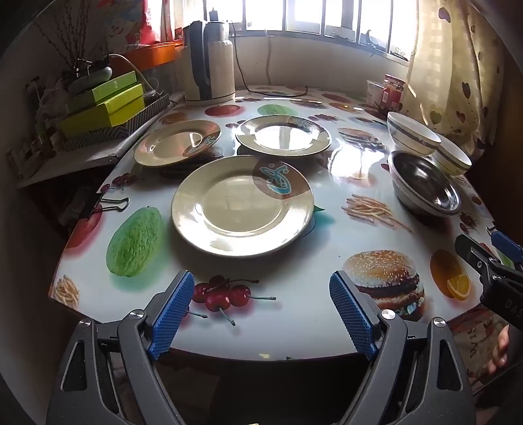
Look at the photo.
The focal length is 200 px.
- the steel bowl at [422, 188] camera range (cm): 23.2
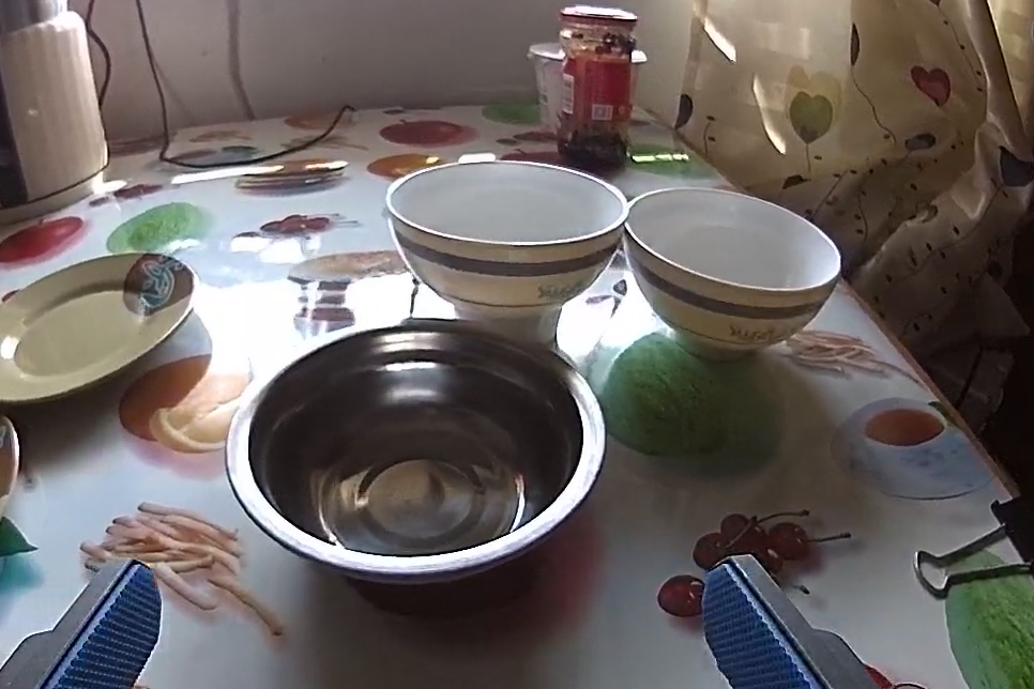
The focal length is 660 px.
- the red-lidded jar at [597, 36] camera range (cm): 46.6
